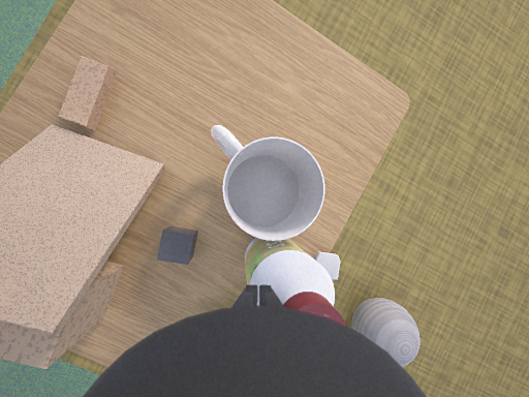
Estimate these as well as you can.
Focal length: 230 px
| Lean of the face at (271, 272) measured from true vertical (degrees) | 28° |
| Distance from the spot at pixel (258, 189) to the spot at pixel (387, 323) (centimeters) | 16.2 cm |
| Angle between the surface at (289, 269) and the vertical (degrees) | 28° |
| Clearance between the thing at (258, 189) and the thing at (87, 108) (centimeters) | 10.6 cm |
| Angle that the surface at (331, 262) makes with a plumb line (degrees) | 87° |
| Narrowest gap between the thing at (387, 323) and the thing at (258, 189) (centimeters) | 10.7 cm |
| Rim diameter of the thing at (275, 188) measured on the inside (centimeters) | 7.0 cm |
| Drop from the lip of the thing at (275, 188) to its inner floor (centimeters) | 6.5 cm |
